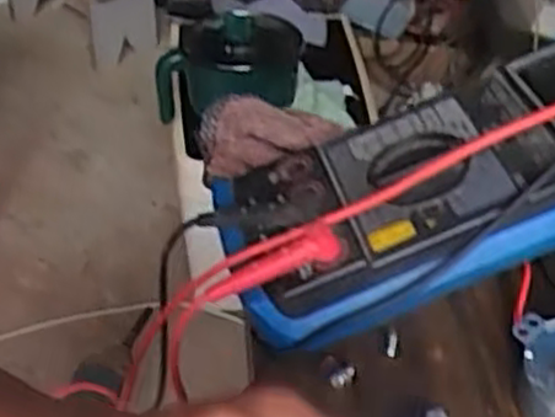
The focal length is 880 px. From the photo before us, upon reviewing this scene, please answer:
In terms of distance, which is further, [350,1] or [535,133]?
[350,1]

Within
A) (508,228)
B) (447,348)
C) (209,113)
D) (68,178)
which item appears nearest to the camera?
(508,228)

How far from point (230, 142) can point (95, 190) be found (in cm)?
136.3

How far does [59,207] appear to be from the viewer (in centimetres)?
161.2

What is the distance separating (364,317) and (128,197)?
1.429 metres

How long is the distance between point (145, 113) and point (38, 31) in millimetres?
393

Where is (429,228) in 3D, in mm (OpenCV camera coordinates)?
(58, 8, 335)

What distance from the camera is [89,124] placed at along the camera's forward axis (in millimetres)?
1926

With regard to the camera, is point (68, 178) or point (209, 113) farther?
point (68, 178)

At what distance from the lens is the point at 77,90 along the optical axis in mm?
2020

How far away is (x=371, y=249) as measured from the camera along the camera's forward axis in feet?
1.103

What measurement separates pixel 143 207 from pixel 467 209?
1.395m

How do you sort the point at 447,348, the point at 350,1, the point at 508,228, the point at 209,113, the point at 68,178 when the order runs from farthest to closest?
the point at 350,1, the point at 68,178, the point at 209,113, the point at 447,348, the point at 508,228

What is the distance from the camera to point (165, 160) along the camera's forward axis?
5.764 feet

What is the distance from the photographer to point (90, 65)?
210.6 cm

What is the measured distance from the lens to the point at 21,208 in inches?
62.92

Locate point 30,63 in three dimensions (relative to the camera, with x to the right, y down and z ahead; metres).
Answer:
(-0.540, -0.317, 1.967)

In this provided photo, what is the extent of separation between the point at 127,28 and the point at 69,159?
0.395 m

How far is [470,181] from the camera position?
34.2 centimetres

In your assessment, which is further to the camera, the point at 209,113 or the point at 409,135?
the point at 209,113

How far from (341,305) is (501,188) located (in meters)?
0.076

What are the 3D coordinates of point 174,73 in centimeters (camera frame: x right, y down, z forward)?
(-14.5, -19.1, 126.2)

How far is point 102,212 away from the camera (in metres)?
1.623
